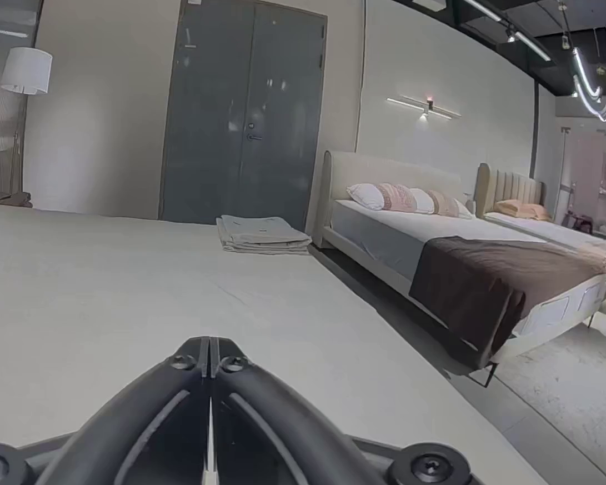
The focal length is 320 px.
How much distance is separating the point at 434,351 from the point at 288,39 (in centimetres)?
279.7

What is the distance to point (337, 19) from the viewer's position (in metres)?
2.710

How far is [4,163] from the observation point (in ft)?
5.476

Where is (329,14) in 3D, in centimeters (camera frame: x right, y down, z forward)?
(41.0, -226.1, 266.5)

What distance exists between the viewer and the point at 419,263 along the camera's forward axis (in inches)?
70.77

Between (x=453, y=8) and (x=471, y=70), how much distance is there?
0.873 m

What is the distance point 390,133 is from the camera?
3238mm

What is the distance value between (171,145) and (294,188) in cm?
123.0

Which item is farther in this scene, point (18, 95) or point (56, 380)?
point (18, 95)

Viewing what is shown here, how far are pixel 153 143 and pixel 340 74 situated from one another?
1964mm

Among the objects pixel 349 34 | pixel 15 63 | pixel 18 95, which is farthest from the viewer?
pixel 349 34

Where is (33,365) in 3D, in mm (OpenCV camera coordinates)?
(-360, 193, 310)

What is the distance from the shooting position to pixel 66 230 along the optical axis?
0.834 m

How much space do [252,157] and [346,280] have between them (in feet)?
4.531

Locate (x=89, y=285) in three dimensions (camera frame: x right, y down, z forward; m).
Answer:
(-0.450, 0.107, 0.568)

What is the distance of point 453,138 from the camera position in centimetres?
359.4

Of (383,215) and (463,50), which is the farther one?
(463,50)

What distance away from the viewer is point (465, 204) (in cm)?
373.4

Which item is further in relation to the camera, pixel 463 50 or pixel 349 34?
pixel 463 50

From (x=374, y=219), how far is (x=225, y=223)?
4.628 feet

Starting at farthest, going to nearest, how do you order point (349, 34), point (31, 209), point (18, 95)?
point (349, 34), point (18, 95), point (31, 209)

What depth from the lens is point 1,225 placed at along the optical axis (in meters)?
0.717

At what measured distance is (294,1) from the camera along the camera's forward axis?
2505mm
